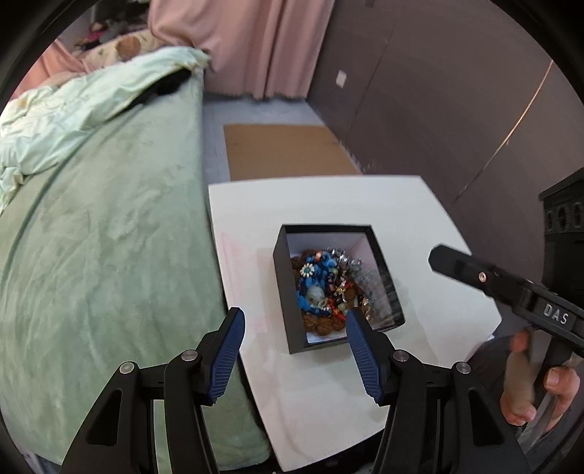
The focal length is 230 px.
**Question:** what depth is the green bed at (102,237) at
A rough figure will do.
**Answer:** roughly 22 cm

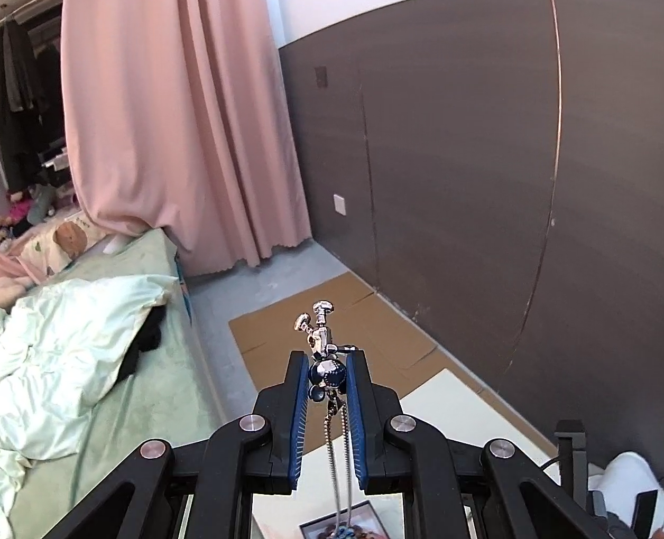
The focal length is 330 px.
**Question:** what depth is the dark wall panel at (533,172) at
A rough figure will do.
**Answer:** roughly 62 cm

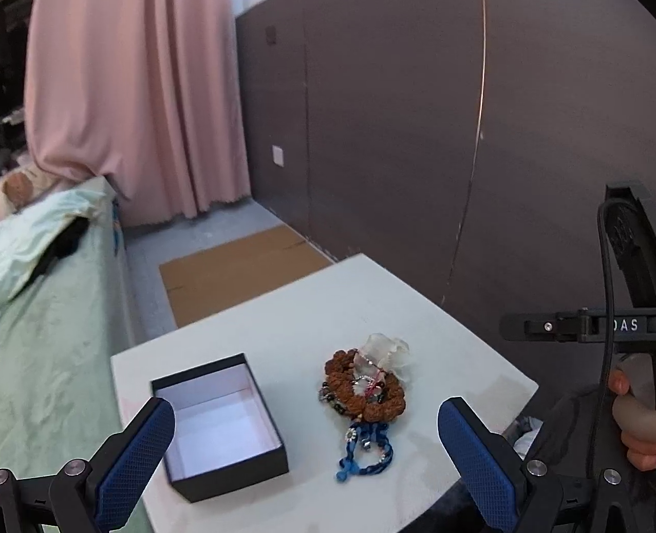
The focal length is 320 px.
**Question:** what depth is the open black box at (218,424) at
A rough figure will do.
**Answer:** roughly 29 cm

